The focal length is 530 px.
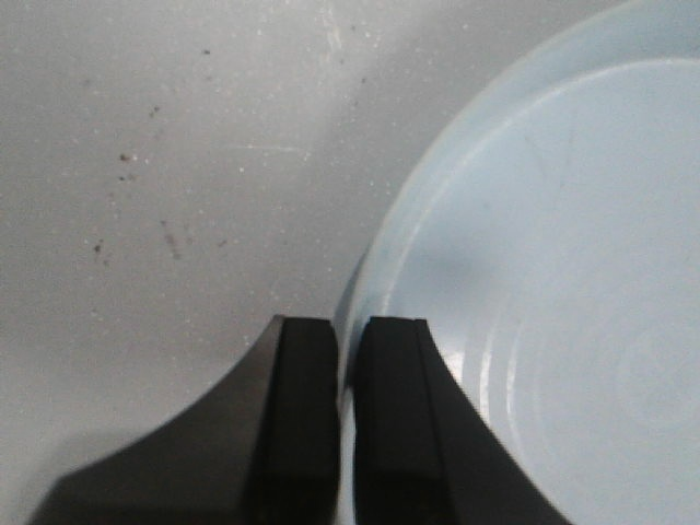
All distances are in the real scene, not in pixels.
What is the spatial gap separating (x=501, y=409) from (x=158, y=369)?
0.275ft

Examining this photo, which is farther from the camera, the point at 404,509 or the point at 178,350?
the point at 178,350

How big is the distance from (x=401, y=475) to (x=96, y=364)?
80 mm

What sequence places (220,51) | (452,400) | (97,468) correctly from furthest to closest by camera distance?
(220,51) > (452,400) > (97,468)

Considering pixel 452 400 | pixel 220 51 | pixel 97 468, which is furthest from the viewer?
pixel 220 51

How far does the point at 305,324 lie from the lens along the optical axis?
0.109m

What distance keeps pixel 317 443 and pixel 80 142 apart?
8.2 cm

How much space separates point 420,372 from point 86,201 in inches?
3.11

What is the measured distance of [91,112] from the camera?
0.376 feet

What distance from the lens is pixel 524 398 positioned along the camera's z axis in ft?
0.447

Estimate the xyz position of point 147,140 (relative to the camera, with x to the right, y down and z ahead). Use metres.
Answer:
(-0.044, -0.021, 0.117)

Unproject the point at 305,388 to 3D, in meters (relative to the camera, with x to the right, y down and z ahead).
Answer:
(-0.007, 0.025, 0.089)

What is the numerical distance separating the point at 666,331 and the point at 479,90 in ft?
0.258

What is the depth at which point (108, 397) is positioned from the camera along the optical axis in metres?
0.121

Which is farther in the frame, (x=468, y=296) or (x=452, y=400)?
(x=468, y=296)

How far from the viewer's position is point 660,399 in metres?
0.141

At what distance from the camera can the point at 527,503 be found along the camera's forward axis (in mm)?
68

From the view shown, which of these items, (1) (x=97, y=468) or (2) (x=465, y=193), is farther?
(2) (x=465, y=193)

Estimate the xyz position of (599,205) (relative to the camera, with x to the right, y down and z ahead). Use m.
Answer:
(0.062, -0.008, 0.134)

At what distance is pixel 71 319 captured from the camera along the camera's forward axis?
11.8 centimetres

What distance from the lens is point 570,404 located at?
0.138 m

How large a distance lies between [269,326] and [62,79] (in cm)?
6.7

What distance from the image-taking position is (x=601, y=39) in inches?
5.06
